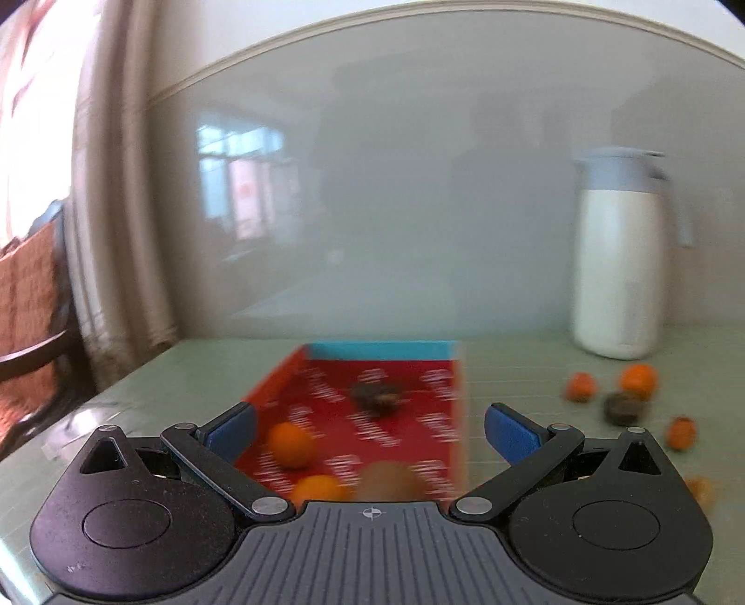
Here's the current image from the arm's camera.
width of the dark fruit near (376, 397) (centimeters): 3.4
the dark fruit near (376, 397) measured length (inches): 1.9
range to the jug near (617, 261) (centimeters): 33.1
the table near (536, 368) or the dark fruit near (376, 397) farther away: table
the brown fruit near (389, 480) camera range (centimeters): 18.6
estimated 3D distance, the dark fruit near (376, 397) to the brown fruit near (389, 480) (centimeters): 12.8
